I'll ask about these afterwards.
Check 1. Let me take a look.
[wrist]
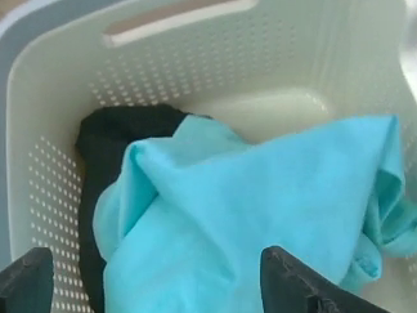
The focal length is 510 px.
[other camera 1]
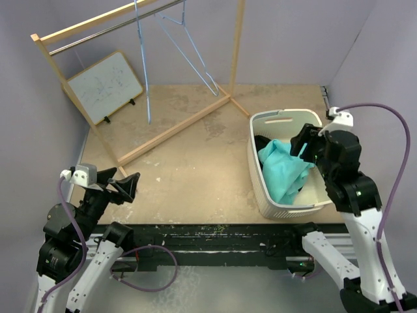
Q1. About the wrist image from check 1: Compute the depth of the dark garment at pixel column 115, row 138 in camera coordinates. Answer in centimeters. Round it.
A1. 40

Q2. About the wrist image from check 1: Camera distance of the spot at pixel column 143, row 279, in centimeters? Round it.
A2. 31

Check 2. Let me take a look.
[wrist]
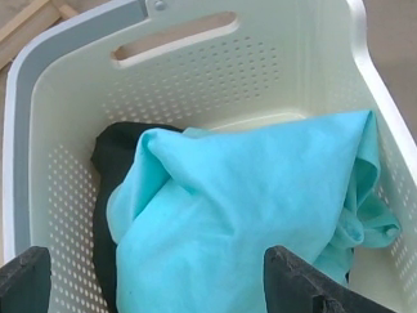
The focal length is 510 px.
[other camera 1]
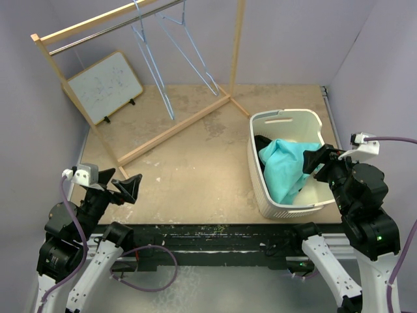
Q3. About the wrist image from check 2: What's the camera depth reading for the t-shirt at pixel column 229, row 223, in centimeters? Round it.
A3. 32

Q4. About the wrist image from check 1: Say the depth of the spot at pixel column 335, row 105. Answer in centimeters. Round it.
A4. 46

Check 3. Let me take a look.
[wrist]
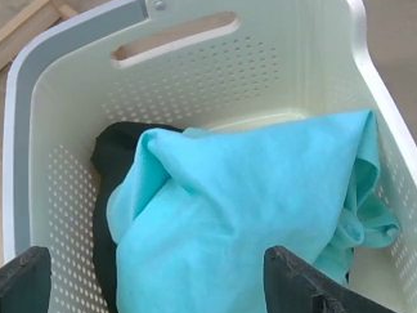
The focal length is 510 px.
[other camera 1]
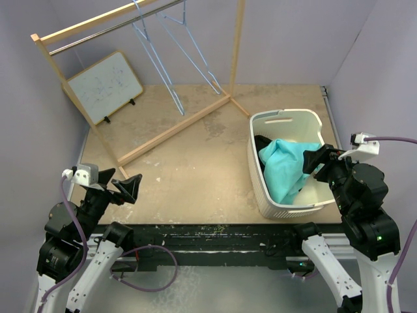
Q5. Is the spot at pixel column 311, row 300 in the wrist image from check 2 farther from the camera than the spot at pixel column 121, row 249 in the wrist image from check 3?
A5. No

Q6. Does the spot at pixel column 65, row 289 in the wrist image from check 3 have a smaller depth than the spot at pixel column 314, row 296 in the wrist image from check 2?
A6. No

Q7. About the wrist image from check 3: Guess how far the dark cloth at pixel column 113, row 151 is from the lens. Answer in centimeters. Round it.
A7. 47

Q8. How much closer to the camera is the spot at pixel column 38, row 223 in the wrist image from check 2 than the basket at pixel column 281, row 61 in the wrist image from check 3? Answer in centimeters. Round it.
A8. 12

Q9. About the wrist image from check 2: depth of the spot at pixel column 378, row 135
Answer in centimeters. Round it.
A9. 37

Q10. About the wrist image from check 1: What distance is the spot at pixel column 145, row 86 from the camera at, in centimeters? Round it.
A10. 43

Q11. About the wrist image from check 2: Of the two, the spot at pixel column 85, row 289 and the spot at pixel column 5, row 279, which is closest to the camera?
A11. spot at pixel column 5, row 279

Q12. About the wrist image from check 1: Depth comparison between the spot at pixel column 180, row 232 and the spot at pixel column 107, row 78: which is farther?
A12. spot at pixel column 107, row 78

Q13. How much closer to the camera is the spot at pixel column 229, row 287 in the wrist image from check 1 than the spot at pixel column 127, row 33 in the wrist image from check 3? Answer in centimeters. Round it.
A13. 14

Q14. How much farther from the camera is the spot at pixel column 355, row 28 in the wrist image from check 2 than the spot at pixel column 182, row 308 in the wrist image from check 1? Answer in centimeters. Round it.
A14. 7

